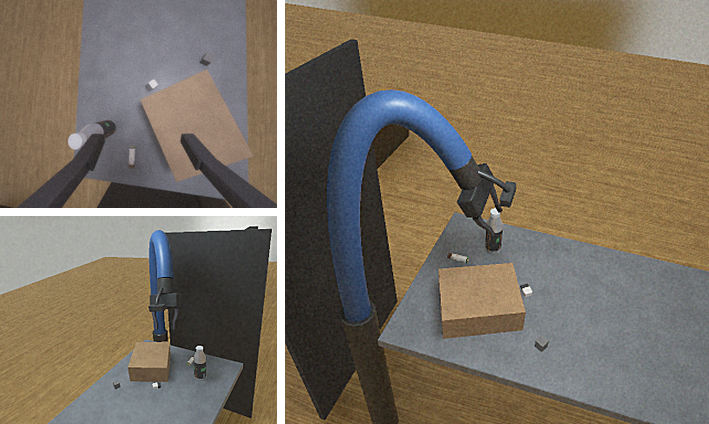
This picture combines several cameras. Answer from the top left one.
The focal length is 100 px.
Q1. I want to know how far pixel 112,99 is from the battery at 131,157.
A1. 200 mm

Q2. Camera distance of the plug at 151,85?
A2. 314 mm

Q3. how far is it pixel 185,77 to pixel 254,95
A3. 969 mm

Q4. What's the distance to pixel 185,77 from the camera position?
A4. 316 mm

Q5. How far away does the battery at 131,157 sit from the point where this was shot?
A5. 311 mm

Q6. Give me the range from the camera to the cube at 207,58.
A6. 287 mm

Q7. The box at 197,117 — depth?
A7. 232 mm

